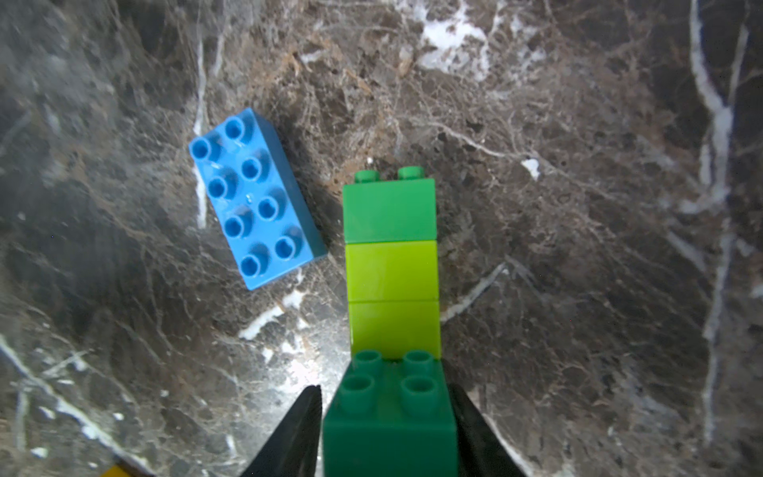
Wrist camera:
From the hand's current position, the blue brick @ (271,234) is to the left.
The green brick @ (390,434) sits 35 millimetres from the gripper's fingertips.
To face the blue brick @ (271,234) head-on, the arm should shift in its camera frame up.
